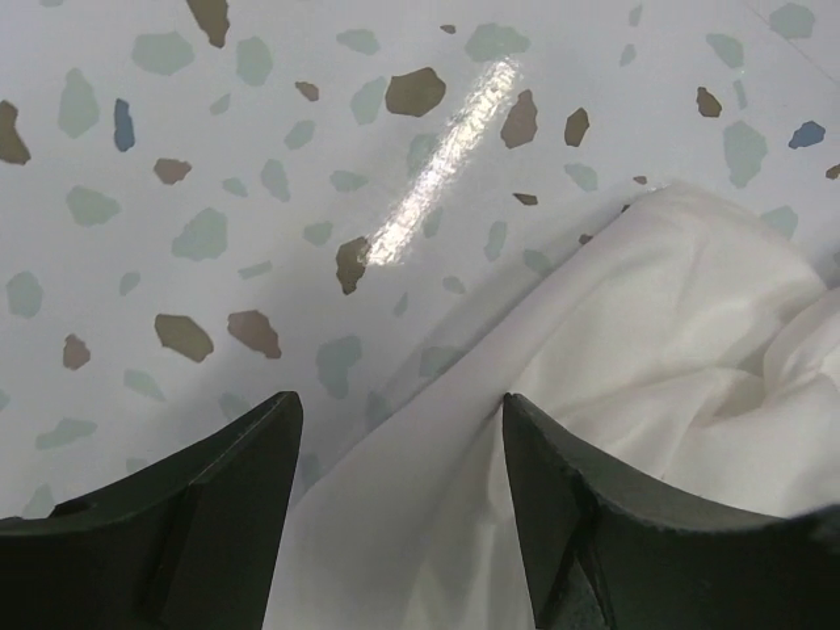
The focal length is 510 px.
gripper axis vs the white cloth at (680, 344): inside 39 millimeters?
nope
what's the forward distance to the white cloth from the fingertips along the tool axis
Answer in a sentence.
Depth-wise, along the approach, the white cloth lies in front of the fingers by 29 millimeters.
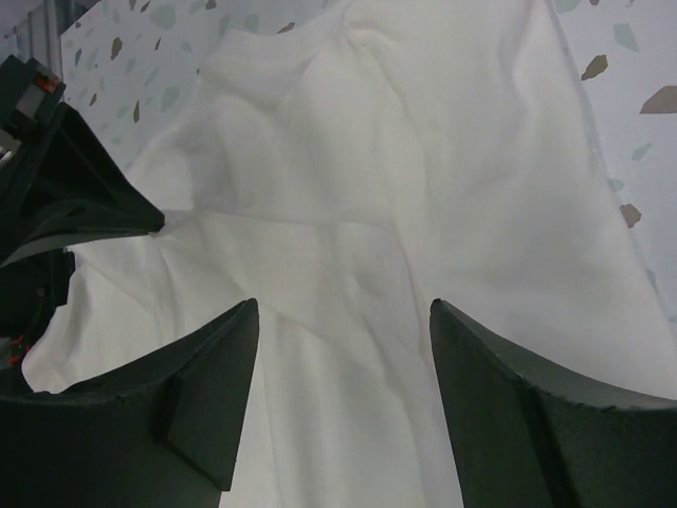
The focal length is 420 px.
gripper axis vs the white cloth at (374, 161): inside 10 millimeters?
nope
what's the forward distance to the white cloth from the fingertips along the tool axis
Answer in a sentence.
Depth-wise, along the approach, the white cloth lies in front of the fingers by 103 millimeters.
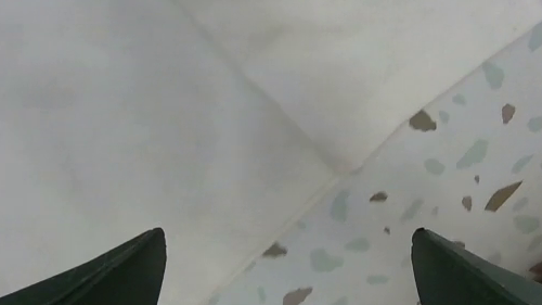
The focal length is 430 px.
gripper axis vs the white cloth at (353, 20): inside 20 millimeters?
nope
what's the forward distance to the white cloth at (353, 20) from the fingertips along the tool axis
Answer in a sentence.
Depth-wise, along the approach, the white cloth at (353, 20) lies in front of the fingers by 105 millimeters.
